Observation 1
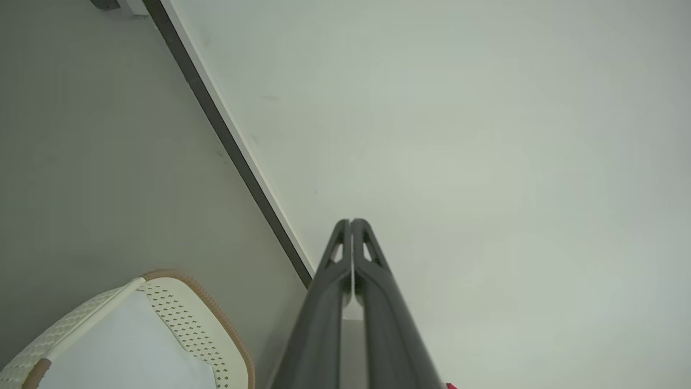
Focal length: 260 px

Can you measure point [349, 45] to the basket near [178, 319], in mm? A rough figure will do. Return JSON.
{"value_mm": 636}
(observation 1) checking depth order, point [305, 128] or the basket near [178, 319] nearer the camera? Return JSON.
{"value": "basket near [178, 319]"}
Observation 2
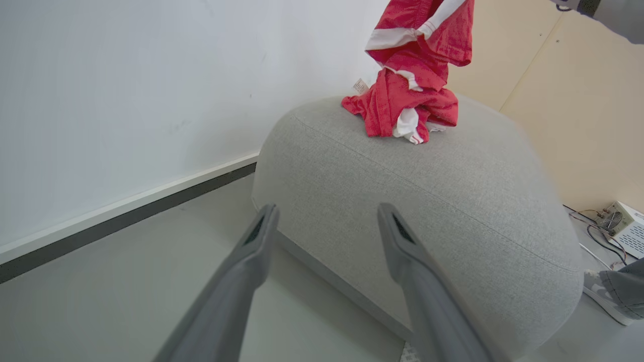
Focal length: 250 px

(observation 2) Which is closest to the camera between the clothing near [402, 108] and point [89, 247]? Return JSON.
{"value": "clothing near [402, 108]"}
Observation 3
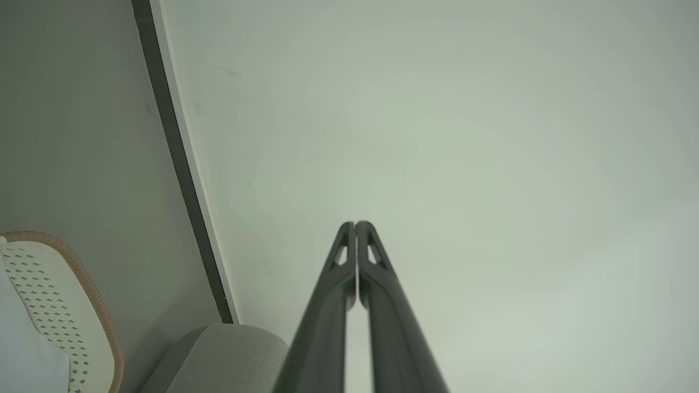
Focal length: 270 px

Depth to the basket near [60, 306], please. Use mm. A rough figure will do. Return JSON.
{"value_mm": 343}
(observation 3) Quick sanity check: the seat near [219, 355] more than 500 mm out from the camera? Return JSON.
{"value": true}
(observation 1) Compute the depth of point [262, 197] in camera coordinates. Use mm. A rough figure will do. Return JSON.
{"value_mm": 800}
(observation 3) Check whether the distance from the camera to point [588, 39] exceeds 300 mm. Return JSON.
{"value": true}
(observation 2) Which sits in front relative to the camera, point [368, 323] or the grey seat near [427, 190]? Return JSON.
{"value": "grey seat near [427, 190]"}
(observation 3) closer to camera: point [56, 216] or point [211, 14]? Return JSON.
{"value": "point [56, 216]"}
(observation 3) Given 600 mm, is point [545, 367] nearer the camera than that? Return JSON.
{"value": false}
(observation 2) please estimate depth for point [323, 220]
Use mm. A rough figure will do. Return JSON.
{"value_mm": 416}
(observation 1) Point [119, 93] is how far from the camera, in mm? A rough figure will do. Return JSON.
{"value_mm": 493}
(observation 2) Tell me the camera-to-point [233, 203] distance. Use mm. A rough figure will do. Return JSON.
{"value_mm": 670}
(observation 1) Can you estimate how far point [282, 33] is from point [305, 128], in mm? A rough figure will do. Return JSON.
{"value_mm": 216}
